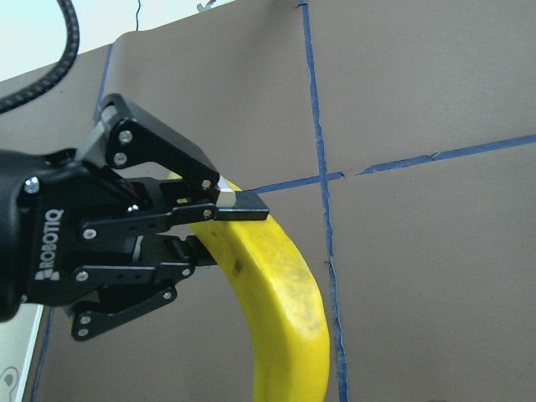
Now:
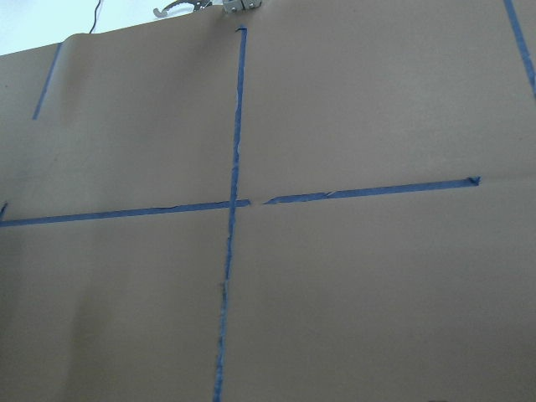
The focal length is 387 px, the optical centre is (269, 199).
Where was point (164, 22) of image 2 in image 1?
[216, 9]
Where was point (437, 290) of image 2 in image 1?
out of view
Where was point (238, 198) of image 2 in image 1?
[328, 171]
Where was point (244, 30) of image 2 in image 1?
[305, 5]
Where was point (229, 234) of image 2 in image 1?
[325, 210]
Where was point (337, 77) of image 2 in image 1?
[418, 36]
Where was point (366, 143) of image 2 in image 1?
[466, 98]
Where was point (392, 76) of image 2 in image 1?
[481, 27]
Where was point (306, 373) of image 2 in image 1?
[444, 348]
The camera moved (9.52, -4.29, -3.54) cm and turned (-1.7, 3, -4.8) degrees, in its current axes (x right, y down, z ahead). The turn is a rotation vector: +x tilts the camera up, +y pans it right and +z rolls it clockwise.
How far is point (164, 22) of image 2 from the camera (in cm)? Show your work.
Same point in image 1: (216, 9)
Lens distortion: small
Without the rotation = (216, 9) rotated by (1.7, -3, 4.8) degrees = (211, -12)
Shift in x = 211 - 164 = 47 px
Pixels from centre = 211 - 269 = -58 px
Depth = (focal length * move right - pixels from centre * move ahead) / shift = (387 * 9.52 - (-58) * (-3.54)) / 47 = (3684.24 - 205.32) / 47 = 3478.92 / 47 = 74.0 cm
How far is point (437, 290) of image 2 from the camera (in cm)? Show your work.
Same point in image 1: out of view, so can't triangulate
Estimated depth ≈ 41.7 cm
